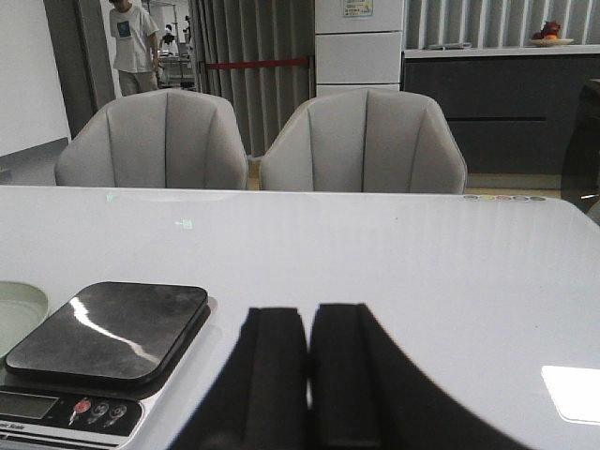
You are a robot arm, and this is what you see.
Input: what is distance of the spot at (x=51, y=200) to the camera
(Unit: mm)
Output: 906 millimeters
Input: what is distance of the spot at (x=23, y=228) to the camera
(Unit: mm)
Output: 768 millimeters
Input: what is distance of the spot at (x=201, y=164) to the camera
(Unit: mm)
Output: 1198 millimeters
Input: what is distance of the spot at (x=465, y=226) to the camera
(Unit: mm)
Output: 710 millimeters
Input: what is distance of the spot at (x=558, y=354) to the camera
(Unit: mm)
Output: 422 millimeters
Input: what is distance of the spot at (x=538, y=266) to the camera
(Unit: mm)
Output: 582 millimeters
